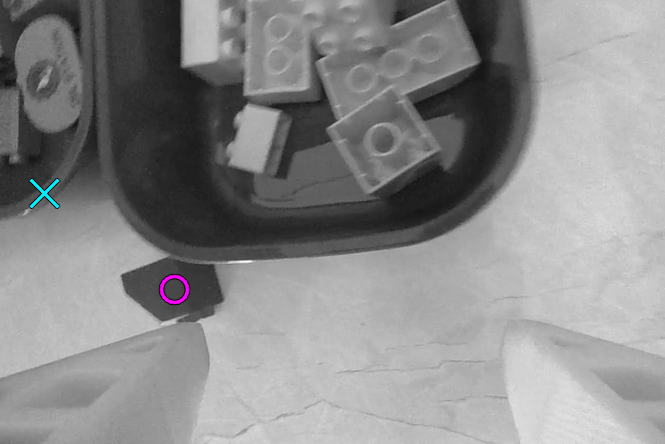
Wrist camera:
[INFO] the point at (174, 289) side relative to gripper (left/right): left
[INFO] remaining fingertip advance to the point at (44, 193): 3.4 in
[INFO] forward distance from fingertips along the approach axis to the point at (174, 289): 3.4 in
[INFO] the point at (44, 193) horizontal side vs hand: left
